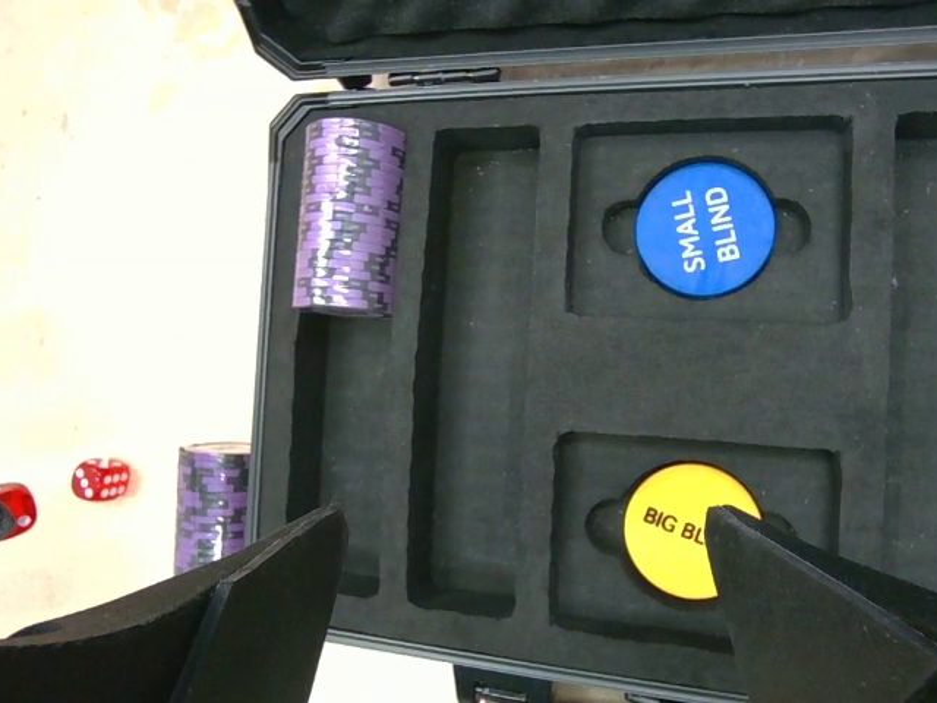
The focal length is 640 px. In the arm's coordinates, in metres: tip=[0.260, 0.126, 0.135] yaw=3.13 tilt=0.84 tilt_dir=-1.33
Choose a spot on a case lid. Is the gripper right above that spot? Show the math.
Case lid: pixel (324, 40)
Going straight down, the gripper lands at: (588, 477)
Offset right in the image ≈ -0.098 m
Offset up in the image ≈ 0.168 m
Image right, in the arm's axes = (cos(yaw), sin(yaw)) = (cos(3.13), sin(3.13)) = (-1.000, 0.012)
Image up, in the arm's axes = (-sin(yaw), cos(yaw)) = (-0.012, -1.000)
Move = offset right × image right + offset up × image up = -0.098 × (-1.000, 0.012) + 0.168 × (-0.012, -1.000) = (0.096, -0.169) m
Goal = tip + move = (0.260, 0.126) + (0.096, -0.169) = (0.356, -0.043) m
Distance to move = √(0.096² + (-0.169)²) = 0.194 m
Lined up (within 0.02 m)? 0.194 ≥ 0.02, so no
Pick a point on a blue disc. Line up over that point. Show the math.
Blue disc: pixel (707, 226)
Going straight down, the gripper lands at: (588, 477)
Offset right in the image ≈ 0.043 m
Offset up in the image ≈ 0.090 m
Image right, in the arm's axes = (cos(yaw), sin(yaw)) = (cos(3.13), sin(3.13)) = (-1.000, 0.012)
Image up, in the arm's axes = (-sin(yaw), cos(yaw)) = (-0.012, -1.000)
Move = offset right × image right + offset up × image up = 0.043 × (-1.000, 0.012) + 0.090 × (-0.012, -1.000) = (-0.044, -0.089) m
Goal = tip + move = (0.260, 0.126) + (-0.044, -0.089) = (0.216, 0.037) m
Distance to move = √((-0.044)² + (-0.089)²) = 0.099 m
Lined up before the move (within 0.02 m)? 0.099 ≥ 0.02, so no
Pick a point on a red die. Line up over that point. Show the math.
Red die: pixel (103, 475)
Going straight down, the gripper lands at: (588, 477)
Offset right in the image ≈ -0.246 m
Offset up in the image ≈ -0.007 m
Image right, in the arm's axes = (cos(yaw), sin(yaw)) = (cos(3.13), sin(3.13)) = (-1.000, 0.012)
Image up, in the arm's axes = (-sin(yaw), cos(yaw)) = (-0.012, -1.000)
Move = offset right × image right + offset up × image up = -0.246 × (-1.000, 0.012) + (-0.007) × (-0.012, -1.000) = (0.246, 0.004) m
Goal = tip + move = (0.260, 0.126) + (0.246, 0.004) = (0.506, 0.130) m
Distance to move = √(0.246² + 0.004²) = 0.246 m
Lined up before the move (within 0.02 m)? 0.246 ≥ 0.02, so no
